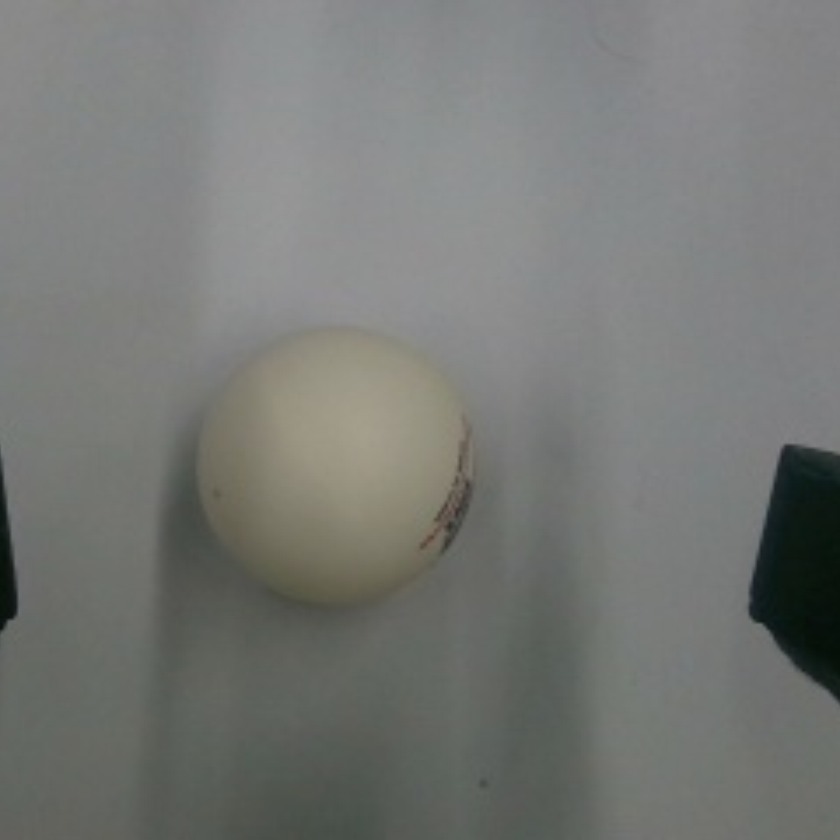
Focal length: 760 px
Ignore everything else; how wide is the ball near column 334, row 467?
3.8 cm.
